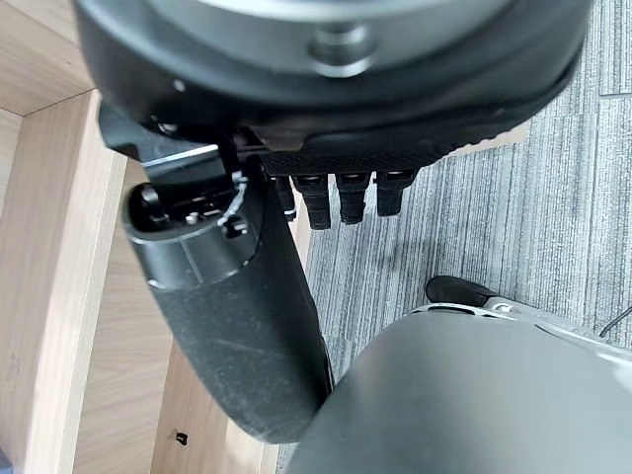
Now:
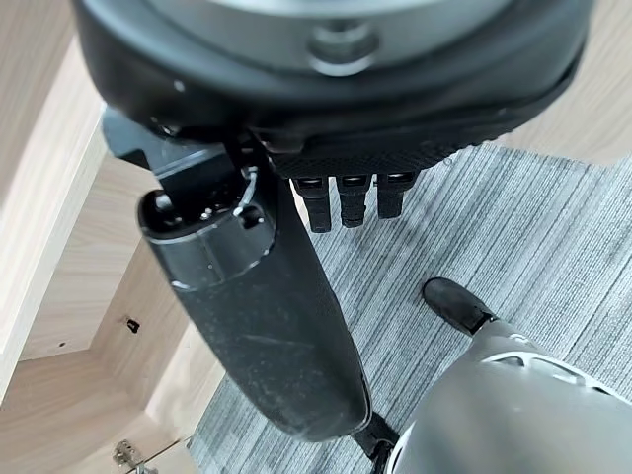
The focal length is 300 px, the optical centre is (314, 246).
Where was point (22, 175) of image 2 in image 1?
[50, 323]
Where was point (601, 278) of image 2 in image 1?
[574, 231]
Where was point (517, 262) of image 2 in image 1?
[493, 246]
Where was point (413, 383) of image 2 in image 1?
hidden
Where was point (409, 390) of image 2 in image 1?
hidden
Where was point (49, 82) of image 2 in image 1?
[57, 250]
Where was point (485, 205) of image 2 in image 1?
[442, 210]
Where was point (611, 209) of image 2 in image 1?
[549, 170]
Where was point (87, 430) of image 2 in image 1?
out of view
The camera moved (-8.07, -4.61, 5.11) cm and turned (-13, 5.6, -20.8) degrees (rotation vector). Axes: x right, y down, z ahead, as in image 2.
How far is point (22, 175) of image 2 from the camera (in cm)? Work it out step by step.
Match in image 1: (50, 323)
Lens distortion: small
Corrected for the turn = (50, 323) rotated by (13, -5.6, 20.8) degrees = (-7, 145)
Disparity in y = 145 - 175 = -30 px
Pixels from centre = 145 - 246 = -101 px
Depth = (focal length * move down - pixels from centre * move ahead) / disparity = (300 * (-4.61) - (-101) * 5.11) / (-30) = (-1383 - (-516.11)) / (-30) = -866.89 / (-30) = 28.9 cm
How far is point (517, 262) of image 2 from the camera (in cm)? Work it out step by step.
Match in image 1: (493, 246)
Lens distortion: small
Corrected for the turn = (493, 246) rotated by (13, -5.6, 20.8) degrees = (457, 236)
Disparity in x = 457 - 517 = -60 px
Pixels from centre = 457 - 314 = 143 px
Depth = (focal length * move right - pixels from centre * move ahead) / disparity = (300 * (-8.07) - 143 * 5.11) / (-60) = (-2421 - 730.73) / (-60) = -3151.73 / (-60) = 52.5 cm
